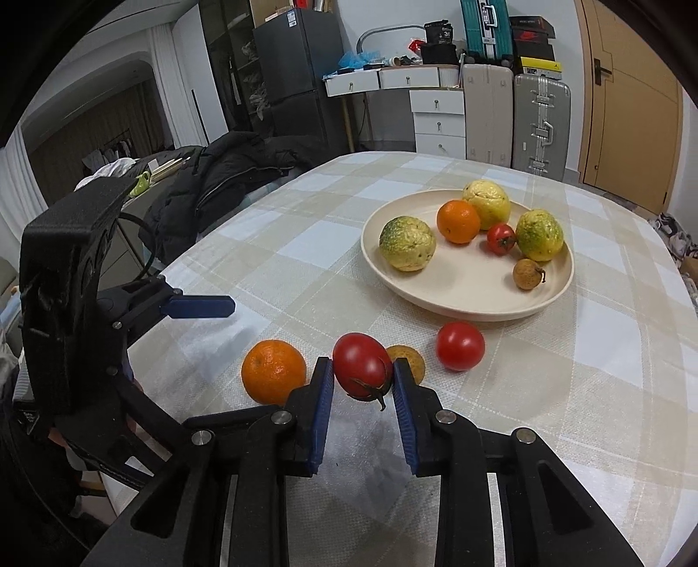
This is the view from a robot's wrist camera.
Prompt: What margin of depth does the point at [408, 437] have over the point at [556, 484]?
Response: Estimated 3.7 cm.

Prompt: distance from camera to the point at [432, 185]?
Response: Its depth is about 36.4 cm.

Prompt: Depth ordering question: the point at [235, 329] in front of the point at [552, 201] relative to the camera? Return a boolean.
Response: true

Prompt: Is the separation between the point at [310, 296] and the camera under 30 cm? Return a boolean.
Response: true

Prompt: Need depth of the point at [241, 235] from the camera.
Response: Looks like 33.3 cm.

